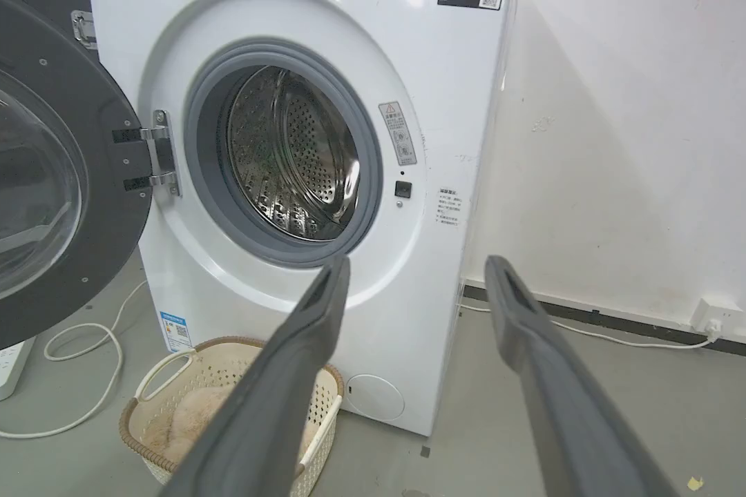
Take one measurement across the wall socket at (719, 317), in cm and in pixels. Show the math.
Real span ~ 11.3 cm
Edge pixels: (695, 311), (739, 322)
Apparent span = sqrt((739 - 695)**2 + (322 - 311)**2) = 45 px
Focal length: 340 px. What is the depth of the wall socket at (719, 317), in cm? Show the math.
Depth = focal length * real span / apparent span = 340 * 11.3 / 45 = 85.4 cm
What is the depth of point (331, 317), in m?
0.088
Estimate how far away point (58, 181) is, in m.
0.436
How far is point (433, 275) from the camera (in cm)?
47.8
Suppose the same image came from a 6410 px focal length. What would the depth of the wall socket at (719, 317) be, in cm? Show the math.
Depth = focal length * real span / apparent span = 6410 * 11.3 / 45 = 1609.6 cm
